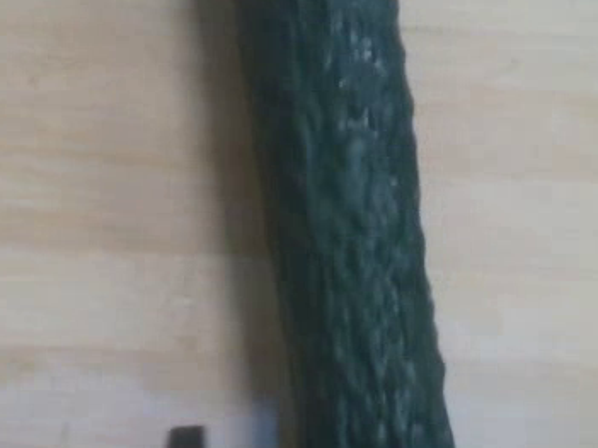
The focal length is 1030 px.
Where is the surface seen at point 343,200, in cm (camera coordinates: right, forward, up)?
(0.9, 21.6, 0.5)

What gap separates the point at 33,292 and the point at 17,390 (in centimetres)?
2.3

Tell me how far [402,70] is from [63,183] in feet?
0.275

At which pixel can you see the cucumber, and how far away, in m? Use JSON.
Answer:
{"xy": [353, 247], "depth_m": 0.214}

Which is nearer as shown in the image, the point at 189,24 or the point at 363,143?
the point at 363,143

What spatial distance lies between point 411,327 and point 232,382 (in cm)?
5.1

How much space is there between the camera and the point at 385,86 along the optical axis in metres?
0.224

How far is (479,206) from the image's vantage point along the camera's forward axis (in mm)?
269

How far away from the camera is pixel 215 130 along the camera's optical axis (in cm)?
25.7

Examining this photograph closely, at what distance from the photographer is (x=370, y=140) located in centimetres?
21.9

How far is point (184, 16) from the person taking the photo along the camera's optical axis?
26.3cm

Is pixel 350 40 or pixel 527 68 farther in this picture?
pixel 527 68

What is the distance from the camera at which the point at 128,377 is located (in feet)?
0.780

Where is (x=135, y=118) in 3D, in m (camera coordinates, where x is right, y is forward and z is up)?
(-0.040, 0.253, 0.026)

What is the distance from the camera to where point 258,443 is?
0.241 m

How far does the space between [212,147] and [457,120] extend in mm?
65

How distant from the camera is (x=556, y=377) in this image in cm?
26.1
